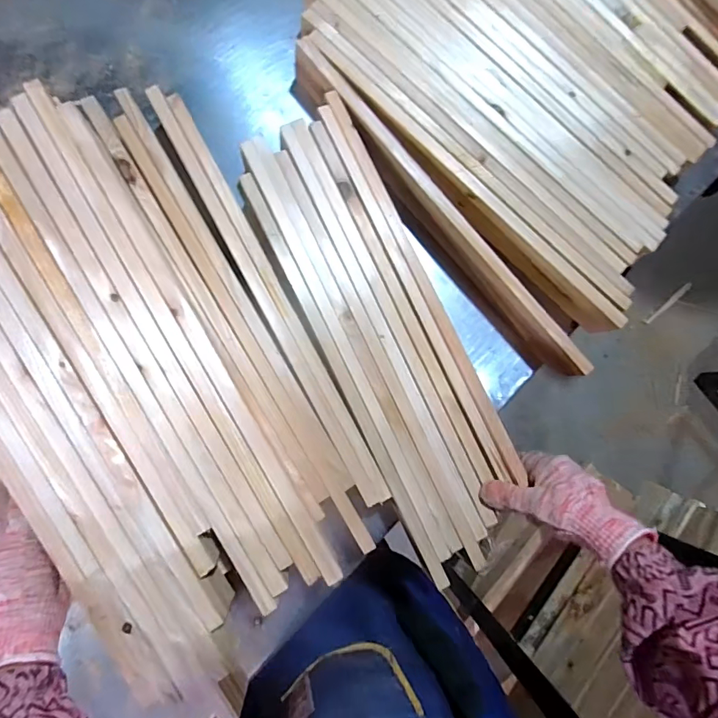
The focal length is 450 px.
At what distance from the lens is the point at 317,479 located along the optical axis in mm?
464

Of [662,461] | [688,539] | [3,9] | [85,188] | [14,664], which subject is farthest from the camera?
[662,461]

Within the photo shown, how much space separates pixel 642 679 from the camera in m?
0.36

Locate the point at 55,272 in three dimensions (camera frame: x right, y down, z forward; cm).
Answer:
(-27.0, -7.7, 39.8)

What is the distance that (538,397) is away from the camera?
1.39 m

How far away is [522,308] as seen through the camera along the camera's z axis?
0.52m

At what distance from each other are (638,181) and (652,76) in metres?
0.13

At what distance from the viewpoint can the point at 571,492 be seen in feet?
1.44

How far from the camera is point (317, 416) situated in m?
0.47

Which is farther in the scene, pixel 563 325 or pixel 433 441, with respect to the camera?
pixel 563 325

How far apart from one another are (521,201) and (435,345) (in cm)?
20.3

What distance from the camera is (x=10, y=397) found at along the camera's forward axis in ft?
1.26

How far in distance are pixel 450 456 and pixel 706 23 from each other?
61.8 centimetres

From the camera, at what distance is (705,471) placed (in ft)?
4.24

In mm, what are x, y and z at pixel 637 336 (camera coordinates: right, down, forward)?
(830, -68, 1336)

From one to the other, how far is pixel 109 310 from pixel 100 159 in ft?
0.46

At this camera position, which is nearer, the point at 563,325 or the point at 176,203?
the point at 176,203

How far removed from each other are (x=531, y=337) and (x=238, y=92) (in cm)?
46.8

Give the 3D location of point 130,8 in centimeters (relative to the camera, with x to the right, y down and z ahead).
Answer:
(-27.5, -42.4, 54.1)

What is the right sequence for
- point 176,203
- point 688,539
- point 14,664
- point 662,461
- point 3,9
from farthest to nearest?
point 662,461, point 688,539, point 3,9, point 176,203, point 14,664

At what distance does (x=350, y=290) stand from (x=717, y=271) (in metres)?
1.35

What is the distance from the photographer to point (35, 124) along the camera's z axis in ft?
1.34

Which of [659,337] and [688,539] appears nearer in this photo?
[688,539]
